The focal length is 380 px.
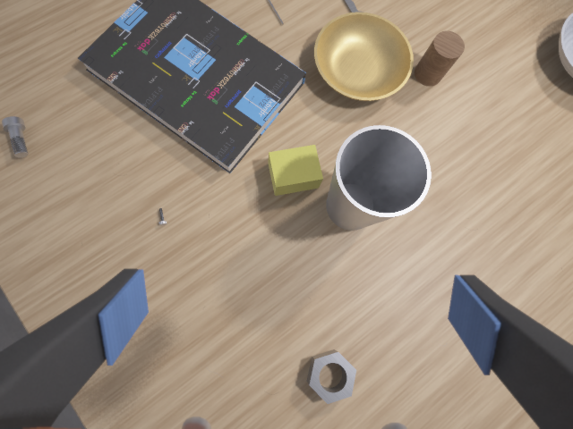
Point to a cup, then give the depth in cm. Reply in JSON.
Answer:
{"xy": [377, 178], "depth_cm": 36.9}

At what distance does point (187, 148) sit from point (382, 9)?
28.6cm

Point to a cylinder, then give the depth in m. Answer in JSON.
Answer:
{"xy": [439, 58], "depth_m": 0.392}

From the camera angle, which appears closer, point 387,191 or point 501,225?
point 387,191

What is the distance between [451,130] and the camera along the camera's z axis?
0.43 m

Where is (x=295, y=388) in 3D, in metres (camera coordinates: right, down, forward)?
(0.009, 0.161, 0.354)

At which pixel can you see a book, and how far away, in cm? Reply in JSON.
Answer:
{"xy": [195, 75], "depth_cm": 39.8}

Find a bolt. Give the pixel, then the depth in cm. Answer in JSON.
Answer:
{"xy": [162, 218], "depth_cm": 37.7}

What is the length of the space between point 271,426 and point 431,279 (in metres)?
0.21

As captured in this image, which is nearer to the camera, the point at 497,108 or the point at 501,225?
the point at 501,225

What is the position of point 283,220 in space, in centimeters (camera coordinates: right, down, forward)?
(-0.3, 0.6, 39.0)

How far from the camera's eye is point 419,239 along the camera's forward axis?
15.52 inches

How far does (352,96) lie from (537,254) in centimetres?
25.4

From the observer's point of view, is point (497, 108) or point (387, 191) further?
point (497, 108)

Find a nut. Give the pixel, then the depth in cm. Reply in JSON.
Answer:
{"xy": [343, 384], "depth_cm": 34.4}

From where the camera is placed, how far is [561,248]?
40.2 centimetres

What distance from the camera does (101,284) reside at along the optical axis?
14.33 inches

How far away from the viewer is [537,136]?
0.43 metres

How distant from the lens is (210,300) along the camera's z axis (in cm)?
36.7

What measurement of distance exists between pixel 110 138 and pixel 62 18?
0.515 ft

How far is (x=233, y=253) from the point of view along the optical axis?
37.9 centimetres

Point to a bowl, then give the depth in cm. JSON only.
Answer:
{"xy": [363, 56], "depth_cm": 43.6}

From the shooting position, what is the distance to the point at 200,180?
0.39 meters
